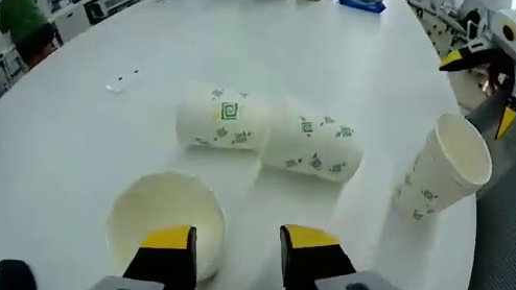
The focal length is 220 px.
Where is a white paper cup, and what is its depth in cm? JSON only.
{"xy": [308, 142], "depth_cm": 17.3}
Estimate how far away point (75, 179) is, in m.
0.225
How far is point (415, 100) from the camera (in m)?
0.276
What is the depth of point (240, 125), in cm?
20.3
